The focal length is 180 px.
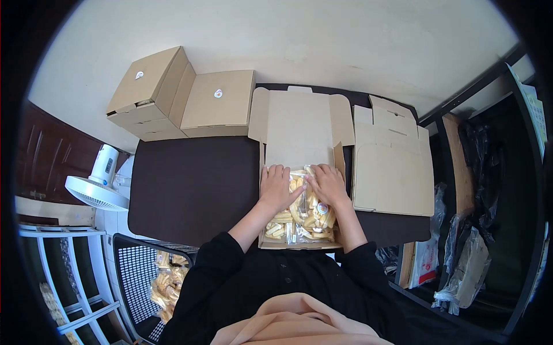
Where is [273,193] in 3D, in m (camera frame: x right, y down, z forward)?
(-0.027, 0.025, 0.384)

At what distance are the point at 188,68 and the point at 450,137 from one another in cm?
101.0

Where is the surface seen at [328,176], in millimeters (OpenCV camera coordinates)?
(104, -12, 423)

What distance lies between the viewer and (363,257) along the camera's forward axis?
322mm

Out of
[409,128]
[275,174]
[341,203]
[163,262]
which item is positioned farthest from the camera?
[163,262]

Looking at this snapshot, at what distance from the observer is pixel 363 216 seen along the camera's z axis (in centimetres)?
47.9

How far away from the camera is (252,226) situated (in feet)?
1.123

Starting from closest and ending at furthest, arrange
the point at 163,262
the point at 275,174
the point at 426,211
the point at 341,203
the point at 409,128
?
the point at 341,203
the point at 275,174
the point at 426,211
the point at 409,128
the point at 163,262

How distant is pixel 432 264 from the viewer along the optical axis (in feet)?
2.429

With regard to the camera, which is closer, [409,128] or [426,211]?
[426,211]

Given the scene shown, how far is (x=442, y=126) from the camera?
522mm

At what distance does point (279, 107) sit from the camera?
21.43 inches

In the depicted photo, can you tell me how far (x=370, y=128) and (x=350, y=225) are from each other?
33.5 centimetres

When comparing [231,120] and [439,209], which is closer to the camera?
[231,120]

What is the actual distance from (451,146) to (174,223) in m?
1.044

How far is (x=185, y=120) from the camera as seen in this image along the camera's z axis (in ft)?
1.456

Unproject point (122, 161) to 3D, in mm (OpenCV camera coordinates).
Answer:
(-1750, -219, 1268)

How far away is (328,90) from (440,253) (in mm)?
1178

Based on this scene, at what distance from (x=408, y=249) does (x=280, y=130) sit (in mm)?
929

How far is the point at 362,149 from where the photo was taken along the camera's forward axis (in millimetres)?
495

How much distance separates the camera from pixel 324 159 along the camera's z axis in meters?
0.521

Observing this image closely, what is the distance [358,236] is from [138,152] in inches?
30.20

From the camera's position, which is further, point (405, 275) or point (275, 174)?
point (405, 275)
